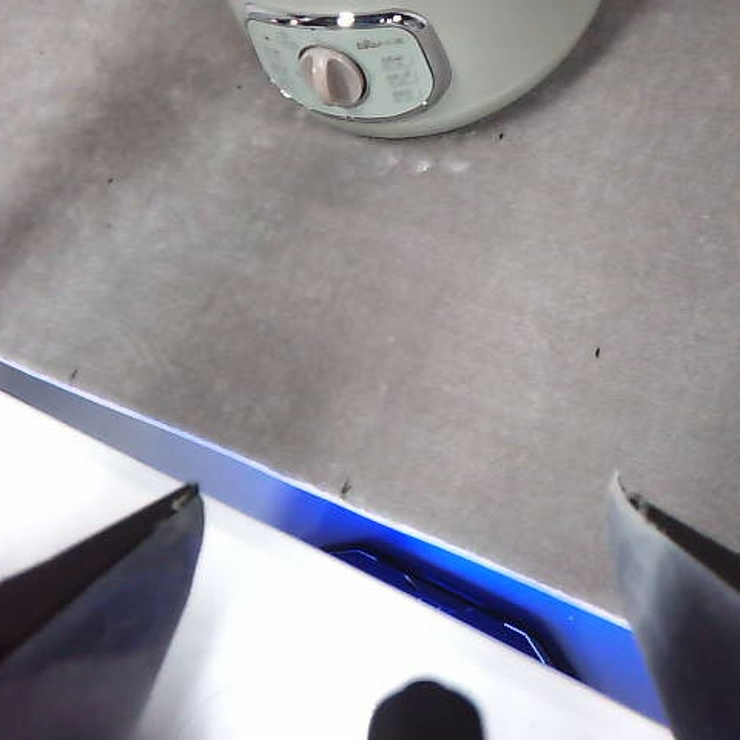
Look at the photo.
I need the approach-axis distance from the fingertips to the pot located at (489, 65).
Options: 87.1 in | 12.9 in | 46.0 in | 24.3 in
12.9 in
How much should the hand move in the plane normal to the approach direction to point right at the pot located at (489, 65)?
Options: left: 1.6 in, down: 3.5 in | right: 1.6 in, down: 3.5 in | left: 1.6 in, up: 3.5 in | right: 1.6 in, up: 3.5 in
right: 1.6 in, up: 3.5 in
